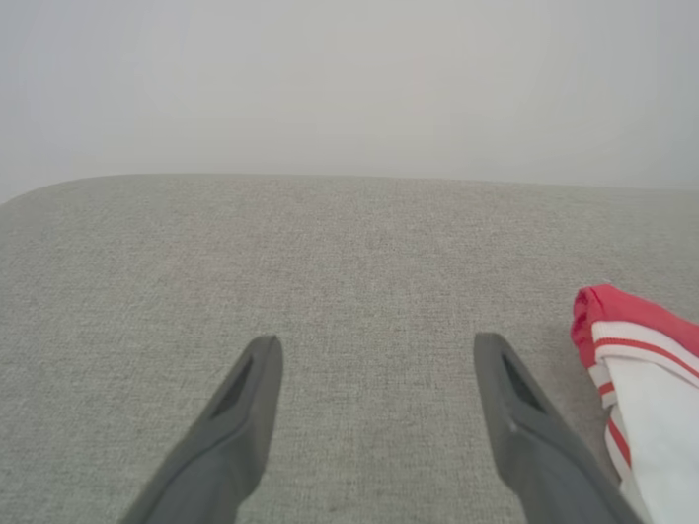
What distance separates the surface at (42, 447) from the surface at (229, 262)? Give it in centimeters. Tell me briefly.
Straight-line distance, the surface at (42, 447) to the surface at (229, 262): 13.6 cm.

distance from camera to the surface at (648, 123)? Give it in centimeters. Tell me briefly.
The z-distance from the camera to the surface at (648, 123) is 57.8 cm.

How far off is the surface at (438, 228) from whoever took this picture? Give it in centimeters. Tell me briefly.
The surface at (438, 228) sits 33.1 cm from the camera.

